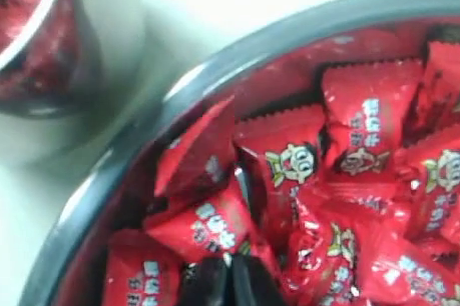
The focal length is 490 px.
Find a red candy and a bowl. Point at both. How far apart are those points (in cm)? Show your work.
Red candy: pixel (369, 96), depth: about 14.2 cm
Bowl: pixel (273, 65), depth: about 13.0 cm
Difference in the image plane: about 2.9 cm
Depth difference = 14.2 - 13.0 = 1.2 cm
Straight-line distance = sqrt(difference in the image plane^2 + depth difference^2) = sqrt(2.9^2 + 1.2^2) = 3.1 cm
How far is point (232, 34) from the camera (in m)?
0.17
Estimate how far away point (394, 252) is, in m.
0.14
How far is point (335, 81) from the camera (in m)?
0.14
